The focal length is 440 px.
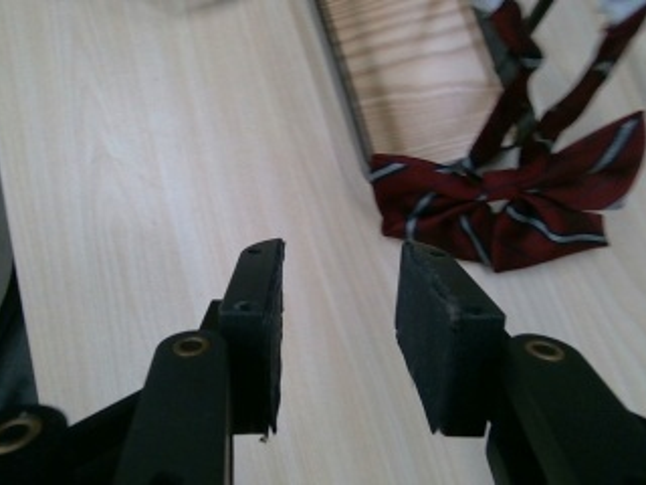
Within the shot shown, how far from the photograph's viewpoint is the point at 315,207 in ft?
0.901

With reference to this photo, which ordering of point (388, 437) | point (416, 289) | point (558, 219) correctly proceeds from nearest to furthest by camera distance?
point (416, 289), point (558, 219), point (388, 437)

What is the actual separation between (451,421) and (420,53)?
0.254m

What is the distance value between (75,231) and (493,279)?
263 mm

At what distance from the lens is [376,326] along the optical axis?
10.43 inches

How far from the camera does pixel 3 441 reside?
51 mm

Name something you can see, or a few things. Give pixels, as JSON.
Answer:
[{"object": "striped tie", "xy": [497, 203]}]

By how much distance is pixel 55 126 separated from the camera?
282mm

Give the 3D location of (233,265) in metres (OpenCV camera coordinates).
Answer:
(-0.056, 0.014, 0.269)

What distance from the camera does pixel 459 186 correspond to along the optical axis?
9.06 inches

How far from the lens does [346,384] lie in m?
0.260

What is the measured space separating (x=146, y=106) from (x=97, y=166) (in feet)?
0.168

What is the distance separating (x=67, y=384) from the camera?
0.852ft

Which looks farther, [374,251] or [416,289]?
[374,251]

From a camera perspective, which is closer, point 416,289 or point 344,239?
point 416,289

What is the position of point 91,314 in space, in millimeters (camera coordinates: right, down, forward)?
(-145, 45, 266)

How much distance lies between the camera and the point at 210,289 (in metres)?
0.268

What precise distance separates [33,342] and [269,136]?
197 mm
